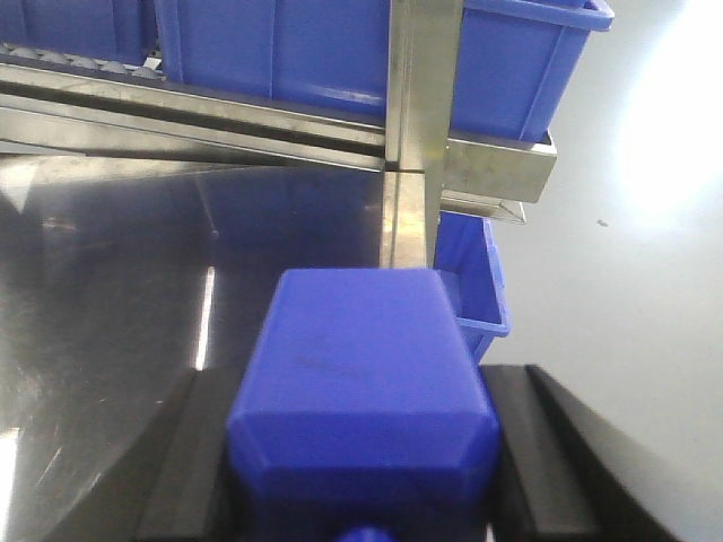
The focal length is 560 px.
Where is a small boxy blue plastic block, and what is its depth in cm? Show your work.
Position in the image: (363, 422)
Edge pixels: (234, 405), (490, 405)
Size in the image = 490 − 234 = 256 px
Real size ≈ 4.2 cm
Depth = focal length × real size / size in the image = 560 × 4.2 / 256 = 9.2 cm
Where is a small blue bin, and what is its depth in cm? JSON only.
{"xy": [310, 51], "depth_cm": 69.8}
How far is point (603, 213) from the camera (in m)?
2.165
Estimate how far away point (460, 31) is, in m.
0.611
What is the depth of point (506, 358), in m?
1.516
